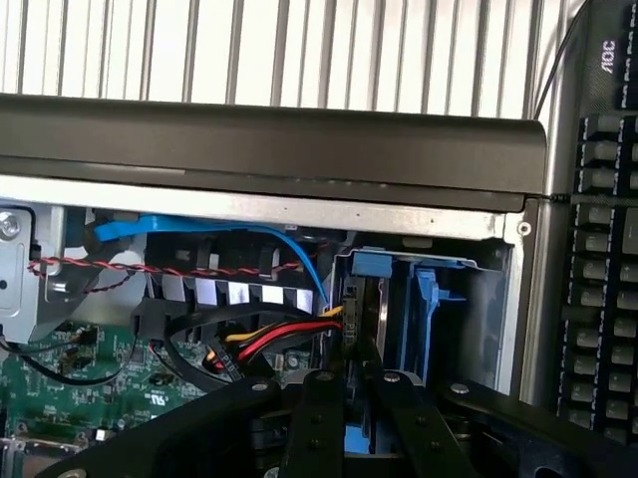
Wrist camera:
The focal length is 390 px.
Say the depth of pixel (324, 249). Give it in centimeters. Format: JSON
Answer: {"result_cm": 21.7}
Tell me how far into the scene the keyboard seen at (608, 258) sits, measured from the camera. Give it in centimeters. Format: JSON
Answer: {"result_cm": 26.9}
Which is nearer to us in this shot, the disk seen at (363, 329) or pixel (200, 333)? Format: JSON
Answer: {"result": "disk seen at (363, 329)"}
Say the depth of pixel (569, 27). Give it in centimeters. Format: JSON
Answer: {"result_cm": 30.0}
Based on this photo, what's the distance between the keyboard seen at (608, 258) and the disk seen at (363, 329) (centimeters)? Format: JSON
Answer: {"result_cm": 20.9}
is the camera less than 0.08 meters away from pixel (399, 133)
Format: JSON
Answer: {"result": false}
